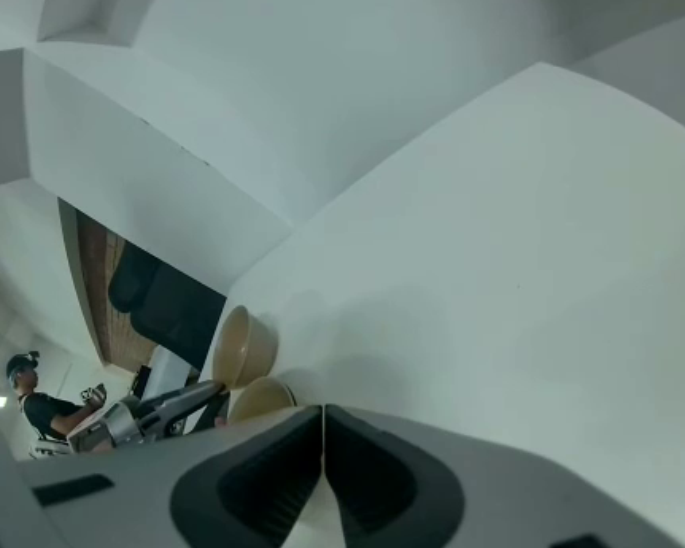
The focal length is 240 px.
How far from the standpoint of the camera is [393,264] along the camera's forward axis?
0.236 metres

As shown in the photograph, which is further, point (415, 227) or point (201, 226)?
point (201, 226)

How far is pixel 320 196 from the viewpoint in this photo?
1.428 feet

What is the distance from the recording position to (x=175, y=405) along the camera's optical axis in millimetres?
205

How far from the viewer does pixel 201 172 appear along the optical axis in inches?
15.38

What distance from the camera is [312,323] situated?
276 mm

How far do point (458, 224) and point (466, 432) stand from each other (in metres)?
0.164

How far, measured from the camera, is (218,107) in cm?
31.3

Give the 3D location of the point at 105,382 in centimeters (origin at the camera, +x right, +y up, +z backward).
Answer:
(-395.3, -177.6, -270.4)

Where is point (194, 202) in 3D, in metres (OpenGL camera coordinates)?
(-0.305, 0.154, -0.441)

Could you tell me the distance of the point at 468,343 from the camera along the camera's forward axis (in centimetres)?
14.4

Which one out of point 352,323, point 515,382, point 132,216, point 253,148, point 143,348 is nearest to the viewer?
point 515,382

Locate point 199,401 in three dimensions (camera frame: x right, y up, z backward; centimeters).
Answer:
(-16.1, -14.4, -22.3)

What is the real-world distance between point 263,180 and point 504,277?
405mm

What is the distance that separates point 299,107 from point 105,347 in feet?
11.712

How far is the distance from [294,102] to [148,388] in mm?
1599

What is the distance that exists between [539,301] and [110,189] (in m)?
0.749

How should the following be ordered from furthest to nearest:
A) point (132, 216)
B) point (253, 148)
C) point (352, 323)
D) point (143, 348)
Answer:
point (143, 348) → point (132, 216) → point (253, 148) → point (352, 323)

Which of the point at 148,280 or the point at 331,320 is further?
the point at 148,280

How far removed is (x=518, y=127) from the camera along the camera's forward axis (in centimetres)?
20.2

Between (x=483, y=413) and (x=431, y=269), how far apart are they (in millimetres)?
119

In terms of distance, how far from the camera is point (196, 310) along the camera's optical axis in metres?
0.819

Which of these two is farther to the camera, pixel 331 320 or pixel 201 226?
pixel 201 226
